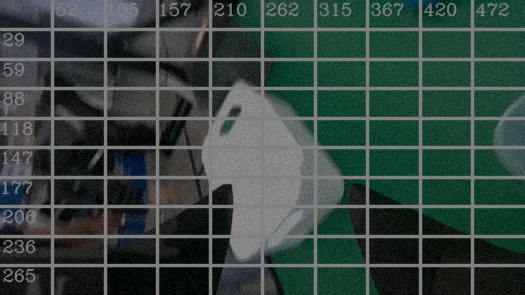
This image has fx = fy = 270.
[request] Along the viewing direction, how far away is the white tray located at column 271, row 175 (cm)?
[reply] around 38.9 cm
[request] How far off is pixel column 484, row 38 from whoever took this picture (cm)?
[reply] around 22.3 cm
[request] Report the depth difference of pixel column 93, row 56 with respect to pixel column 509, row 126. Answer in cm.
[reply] around 37.7 cm
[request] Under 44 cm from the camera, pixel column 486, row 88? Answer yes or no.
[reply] yes
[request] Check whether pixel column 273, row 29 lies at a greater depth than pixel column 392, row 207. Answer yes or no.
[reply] yes
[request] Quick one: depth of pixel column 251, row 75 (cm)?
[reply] around 42.4 cm
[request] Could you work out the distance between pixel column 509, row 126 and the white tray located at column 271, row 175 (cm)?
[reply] around 28.4 cm
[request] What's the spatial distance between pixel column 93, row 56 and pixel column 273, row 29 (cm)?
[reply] around 35.4 cm
